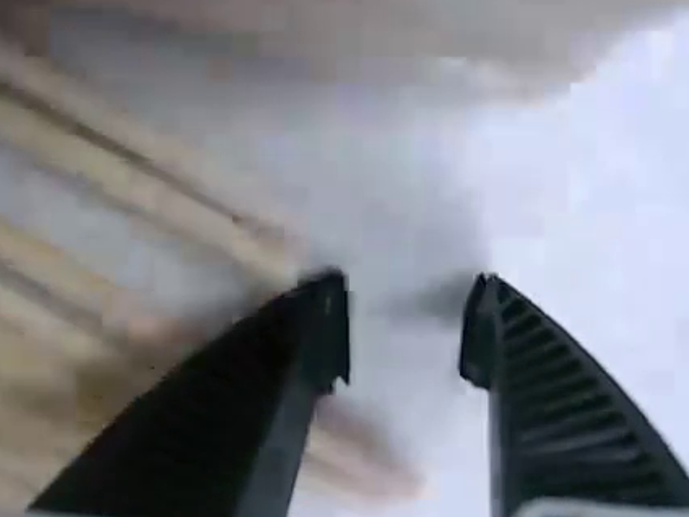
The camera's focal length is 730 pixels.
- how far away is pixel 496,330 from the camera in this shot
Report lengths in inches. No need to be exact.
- The camera is 4 inches from pixel 496,330.
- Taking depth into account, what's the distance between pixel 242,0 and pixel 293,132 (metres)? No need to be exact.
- About 0.02 metres, straight-line.
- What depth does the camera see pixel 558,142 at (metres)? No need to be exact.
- I'd estimate 0.13 metres.
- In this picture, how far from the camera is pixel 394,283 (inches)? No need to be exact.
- It's roughly 5 inches from the lens.
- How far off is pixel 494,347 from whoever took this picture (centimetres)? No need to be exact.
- About 11 centimetres from the camera.
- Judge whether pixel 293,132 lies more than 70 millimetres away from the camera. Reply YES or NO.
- YES
